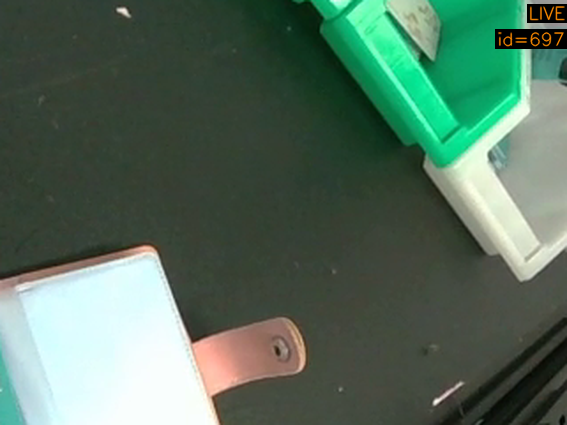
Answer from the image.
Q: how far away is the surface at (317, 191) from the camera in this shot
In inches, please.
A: 14.4
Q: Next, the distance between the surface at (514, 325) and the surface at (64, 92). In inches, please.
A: 15.2
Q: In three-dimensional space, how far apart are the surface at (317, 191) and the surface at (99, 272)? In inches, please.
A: 6.3
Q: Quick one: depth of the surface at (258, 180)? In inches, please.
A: 13.0
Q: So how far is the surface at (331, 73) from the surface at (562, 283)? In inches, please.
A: 14.0
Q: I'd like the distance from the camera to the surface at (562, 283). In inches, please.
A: 25.0
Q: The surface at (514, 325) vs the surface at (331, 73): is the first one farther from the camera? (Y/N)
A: Y
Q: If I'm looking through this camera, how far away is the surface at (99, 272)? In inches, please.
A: 9.1
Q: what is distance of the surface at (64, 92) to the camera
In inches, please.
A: 10.2
